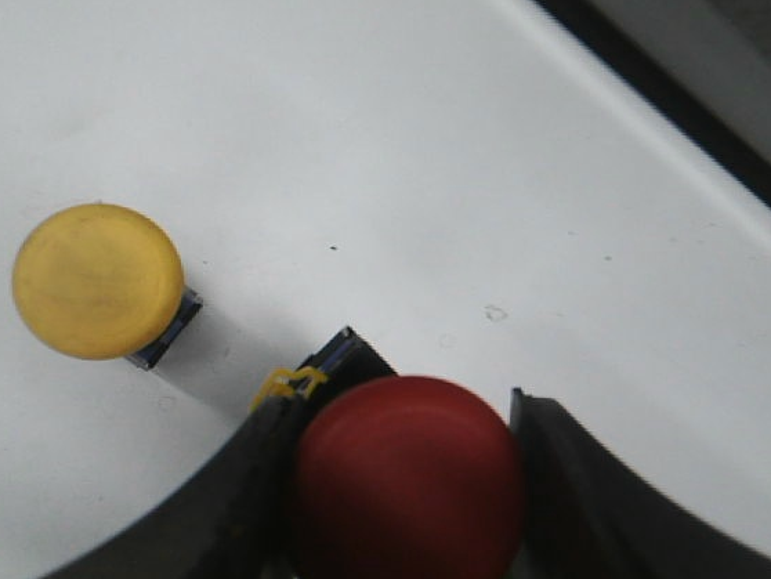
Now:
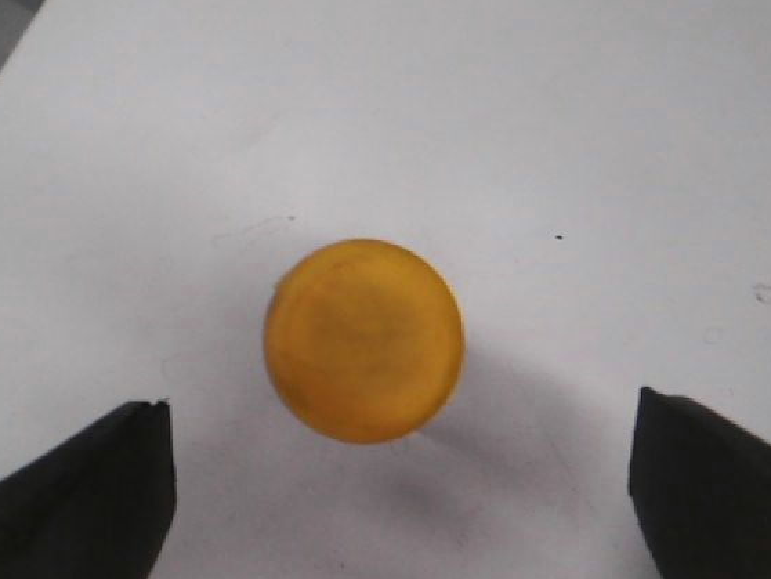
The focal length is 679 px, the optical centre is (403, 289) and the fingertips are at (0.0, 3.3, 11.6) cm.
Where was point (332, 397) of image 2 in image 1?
[60, 318]
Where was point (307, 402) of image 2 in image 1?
[39, 320]
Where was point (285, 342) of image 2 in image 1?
[28, 272]
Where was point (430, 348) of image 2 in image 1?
[148, 291]
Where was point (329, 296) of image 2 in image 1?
[70, 242]
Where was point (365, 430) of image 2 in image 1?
[84, 346]
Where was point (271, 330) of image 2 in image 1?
[19, 263]
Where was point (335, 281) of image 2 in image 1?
[77, 232]
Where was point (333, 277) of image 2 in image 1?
[76, 228]
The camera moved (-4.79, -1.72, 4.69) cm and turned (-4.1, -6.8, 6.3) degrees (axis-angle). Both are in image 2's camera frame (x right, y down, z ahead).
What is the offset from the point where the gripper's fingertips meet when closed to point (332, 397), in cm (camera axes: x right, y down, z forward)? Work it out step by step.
Match in image 1: (60, 318)
Lens distortion: small
With the camera's turn undone = (60, 318) rotated by (4.1, 6.8, -6.3) degrees = (159, 300)
Parallax in x = 159 - 332 = -173 px
Pixels from centre = 159 - 403 = -244 px
Depth = (focal length * move right - pixels from centre * move ahead) / parallax = (679 * (-4.79) - (-244) * 4.69) / (-173) = (-3252.41 - (-1144.36)) / (-173) = -2108.05 / (-173) = 12.2 cm
Right of the camera = (x - centre x) * depth / focal length = (332 - 403) * 12.2 / 679 = -1.3 cm
Down from the camera = (y - centre y) * depth / focal length = (397 - 289) * 12.2 / 679 = 1.9 cm
From the fingertips = (right, down, depth) - fingertips = (-1.3, 1.9, 12.2) - (0.0, 3.3, 11.6) = (-1.3, -1.4, 0.6) cm
Would the fingertips close on that exact spot? maybe
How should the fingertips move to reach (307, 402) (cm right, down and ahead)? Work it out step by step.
Match in image 1: (39, 320)
Lens distortion: small
With the camera's turn undone = (39, 320) rotated by (4.1, 6.8, -6.3) degrees = (140, 304)
Parallax in x = 140 - 307 = -167 px
Pixels from centre = 140 - 403 = -263 px
Depth = (focal length * move right - pixels from centre * move ahead) / parallax = (679 * (-4.79) - (-263) * 4.69) / (-167) = (-3252.41 - (-1233.47)) / (-167) = -2018.94 / (-167) = 12.1 cm
Right of the camera = (x - centre x) * depth / focal length = (307 - 403) * 12.1 / 679 = -1.7 cm
Down from the camera = (y - centre y) * depth / focal length = (402 - 289) * 12.1 / 679 = 2.0 cm
From the fingertips = (right, down, depth) - fingertips = (-1.7, 2.0, 12.1) - (0.0, 3.3, 11.6) = (-1.7, -1.3, 0.5) cm
Would the fingertips close on that exact spot? maybe
